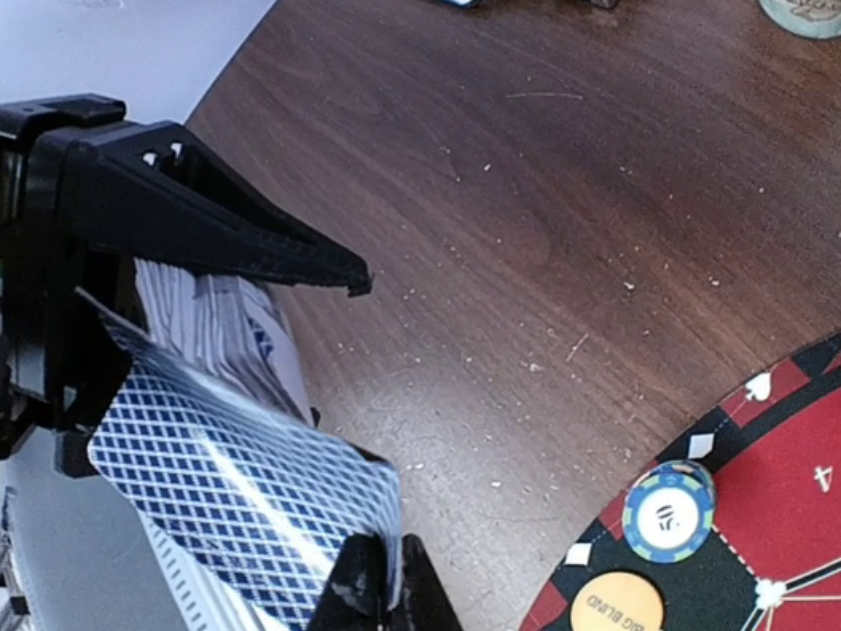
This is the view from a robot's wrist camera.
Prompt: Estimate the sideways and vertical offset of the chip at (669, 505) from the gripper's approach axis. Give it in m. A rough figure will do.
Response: 0.12 to the right; 0.08 down

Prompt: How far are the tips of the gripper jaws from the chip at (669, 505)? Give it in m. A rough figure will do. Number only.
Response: 0.16

